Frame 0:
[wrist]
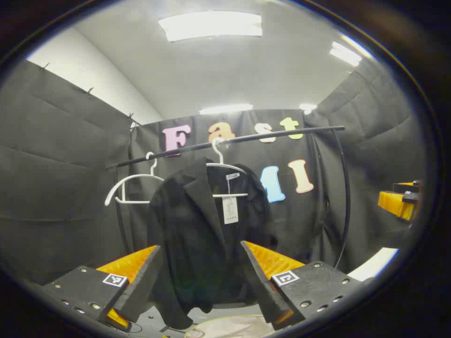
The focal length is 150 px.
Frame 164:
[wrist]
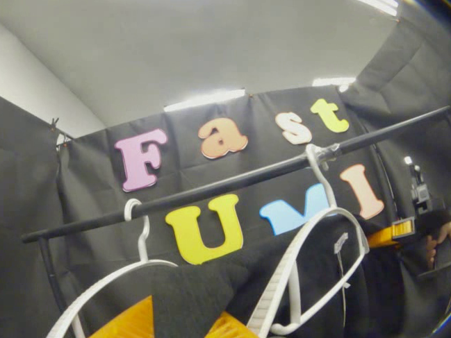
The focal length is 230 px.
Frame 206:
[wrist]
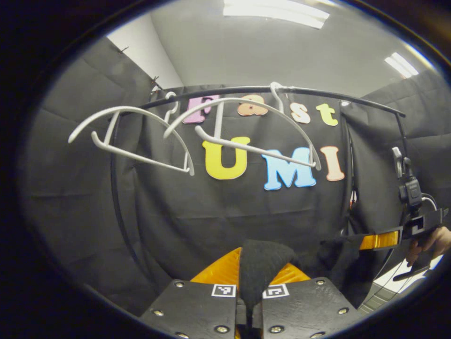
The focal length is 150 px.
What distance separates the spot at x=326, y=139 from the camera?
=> It's about 90.9 cm away.
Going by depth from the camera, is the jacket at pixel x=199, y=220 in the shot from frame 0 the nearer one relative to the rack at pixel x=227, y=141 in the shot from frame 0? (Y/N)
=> Y
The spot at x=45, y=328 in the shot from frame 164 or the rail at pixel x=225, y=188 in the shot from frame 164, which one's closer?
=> Should be the rail at pixel x=225, y=188 in the shot from frame 164.
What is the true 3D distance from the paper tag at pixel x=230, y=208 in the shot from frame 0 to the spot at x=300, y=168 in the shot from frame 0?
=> Best guess: 101.2 cm.
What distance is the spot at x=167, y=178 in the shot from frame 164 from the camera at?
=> 105.1 cm or so.
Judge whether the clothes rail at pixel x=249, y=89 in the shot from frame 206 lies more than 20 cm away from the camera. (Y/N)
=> Y
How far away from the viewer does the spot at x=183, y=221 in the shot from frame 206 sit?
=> Roughly 84.3 cm.
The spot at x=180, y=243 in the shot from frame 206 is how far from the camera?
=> Depth: 80.9 cm.
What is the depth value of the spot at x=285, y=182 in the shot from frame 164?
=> The spot at x=285, y=182 in the shot from frame 164 sits about 105.8 cm away.
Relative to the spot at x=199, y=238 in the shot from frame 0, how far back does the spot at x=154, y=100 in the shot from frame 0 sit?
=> 210.6 cm more distance.
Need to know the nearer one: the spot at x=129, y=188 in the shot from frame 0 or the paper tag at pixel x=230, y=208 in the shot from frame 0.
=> The paper tag at pixel x=230, y=208 in the shot from frame 0 is the nearer one.
